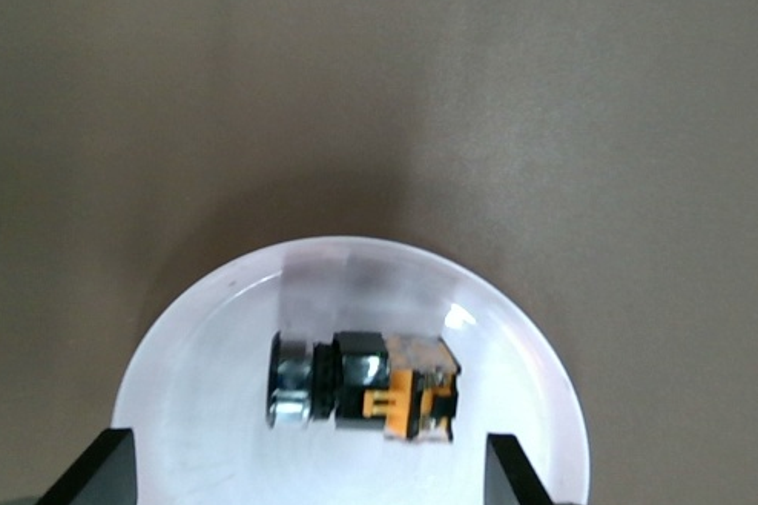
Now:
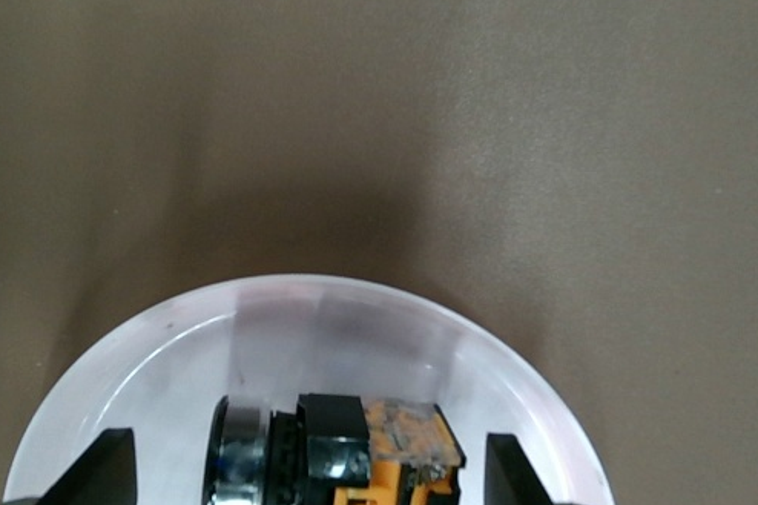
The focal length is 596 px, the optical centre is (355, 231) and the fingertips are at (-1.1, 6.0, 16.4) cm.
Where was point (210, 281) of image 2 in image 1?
[260, 249]
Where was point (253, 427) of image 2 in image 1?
[301, 353]
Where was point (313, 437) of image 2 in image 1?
[347, 356]
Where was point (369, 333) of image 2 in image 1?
[386, 282]
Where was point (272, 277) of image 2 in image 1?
[309, 239]
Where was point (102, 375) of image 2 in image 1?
[181, 326]
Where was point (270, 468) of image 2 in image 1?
[316, 381]
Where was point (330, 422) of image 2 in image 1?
[359, 348]
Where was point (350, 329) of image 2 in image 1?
[372, 279]
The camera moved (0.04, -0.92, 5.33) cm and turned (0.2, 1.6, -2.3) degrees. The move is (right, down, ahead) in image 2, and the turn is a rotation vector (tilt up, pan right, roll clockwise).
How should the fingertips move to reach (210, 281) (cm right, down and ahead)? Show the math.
Match in image 1: (260, 249)
Lens distortion: small
Without the rotation = (260, 249) rotated by (-0.2, -1.6, 2.3) degrees = (242, 247)
Shift in y = 247 - 281 = -34 px
Pixels from centre = 247 - 231 = 16 px
Depth = (focal length · move down - pixels from centre · move ahead) / shift = (596 · (-0.92) - 16 · 5.33) / (-34) = (-548.32 - 85.28) / (-34) = -633.6 / (-34) = 18.6 cm
Right of the camera = (x - centre x) · depth / focal length = (210 - 355) · 18.6 / 596 = -4.5 cm
Down from the camera = (y - centre y) · depth / focal length = (281 - 231) · 18.6 / 596 = 1.6 cm
From the fingertips = (right, down, depth) - fingertips = (-4.5, 1.6, 18.6) - (-1.1, 6.0, 16.4) = (-3.4, -4.4, 2.2) cm
Would closing now pinch that exact spot? no
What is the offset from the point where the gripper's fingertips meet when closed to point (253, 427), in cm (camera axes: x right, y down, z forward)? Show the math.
Match in image 1: (301, 353)
Lens distortion: small
Without the rotation = (301, 353) rotated by (-0.2, -1.6, 2.3) degrees = (279, 353)
Shift in y = 353 - 427 = -74 px
Pixels from centre = 353 - 231 = 122 px
Depth = (focal length · move down - pixels from centre · move ahead) / shift = (596 · (-0.92) - 122 · 5.33) / (-74) = (-548.32 - 650.26) / (-74) = -1198.58 / (-74) = 16.2 cm
Right of the camera = (x - centre x) · depth / focal length = (253 - 355) · 16.2 / 596 = -2.8 cm
Down from the camera = (y - centre y) · depth / focal length = (427 - 231) · 16.2 / 596 = 5.3 cm
From the fingertips = (right, down, depth) - fingertips = (-2.8, 5.3, 16.2) - (-1.1, 6.0, 16.4) = (-1.7, -0.7, -0.2) cm
Would closing now pinch that exact spot? yes
